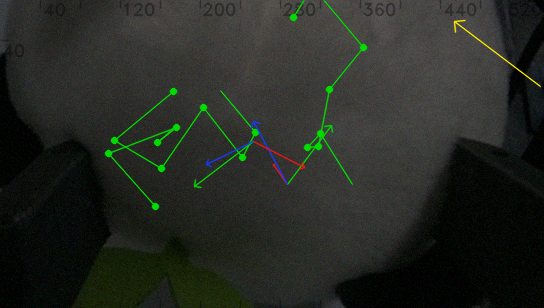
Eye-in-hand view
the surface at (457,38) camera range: 89 millimeters.
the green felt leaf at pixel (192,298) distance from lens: 86 millimeters.
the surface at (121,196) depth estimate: 90 millimeters.
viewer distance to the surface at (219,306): 85 millimeters.
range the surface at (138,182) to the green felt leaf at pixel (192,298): 24 millimeters.
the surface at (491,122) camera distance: 97 millimeters.
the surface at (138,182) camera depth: 86 millimeters.
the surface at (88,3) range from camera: 75 millimeters.
